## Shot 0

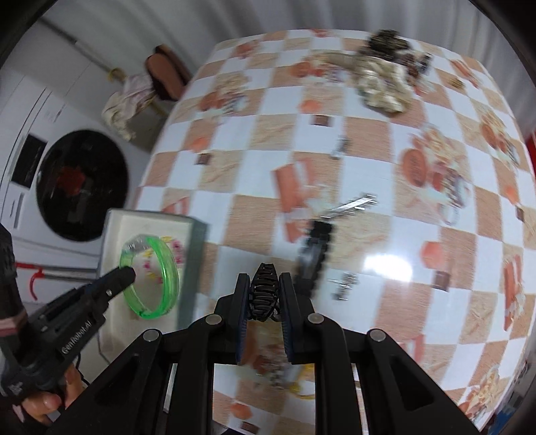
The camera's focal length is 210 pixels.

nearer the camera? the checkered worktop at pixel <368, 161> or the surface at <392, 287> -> Should be the surface at <392, 287>.
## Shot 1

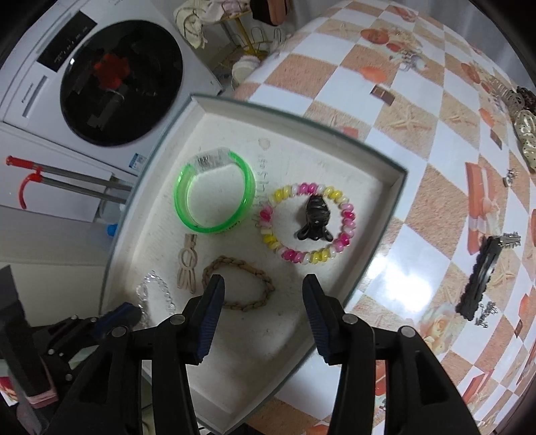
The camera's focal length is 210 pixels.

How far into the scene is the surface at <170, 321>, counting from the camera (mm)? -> 74 millimetres.
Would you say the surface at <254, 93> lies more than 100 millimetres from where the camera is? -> Yes.
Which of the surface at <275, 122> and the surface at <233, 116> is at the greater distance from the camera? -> My answer is the surface at <233, 116>.
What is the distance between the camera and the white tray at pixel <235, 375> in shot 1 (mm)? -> Roughly 163 millimetres.
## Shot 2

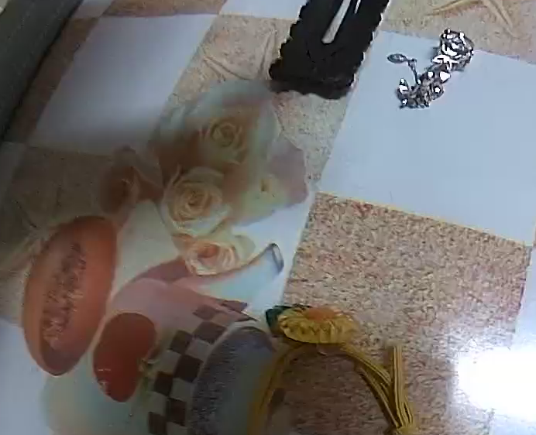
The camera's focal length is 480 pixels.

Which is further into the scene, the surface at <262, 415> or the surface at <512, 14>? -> The surface at <512, 14> is deeper.
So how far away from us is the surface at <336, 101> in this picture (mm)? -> 149 millimetres.
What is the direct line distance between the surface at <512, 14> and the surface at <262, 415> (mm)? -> About 160 millimetres apart.
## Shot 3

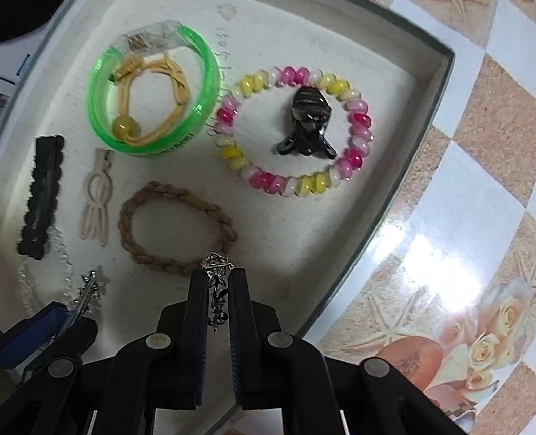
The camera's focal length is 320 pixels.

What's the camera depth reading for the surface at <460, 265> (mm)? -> The camera is 141 millimetres from the surface at <460, 265>.
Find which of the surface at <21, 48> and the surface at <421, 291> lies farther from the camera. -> Probably the surface at <21, 48>.
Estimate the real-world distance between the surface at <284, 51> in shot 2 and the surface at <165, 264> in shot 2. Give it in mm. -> 79 millimetres
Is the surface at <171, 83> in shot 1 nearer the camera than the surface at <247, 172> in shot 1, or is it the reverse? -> The surface at <247, 172> in shot 1 is closer.
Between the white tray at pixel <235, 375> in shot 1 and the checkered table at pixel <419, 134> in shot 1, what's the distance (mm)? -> It's about 295 millimetres.
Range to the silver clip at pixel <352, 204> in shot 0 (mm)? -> Somewhere near 209 millimetres.
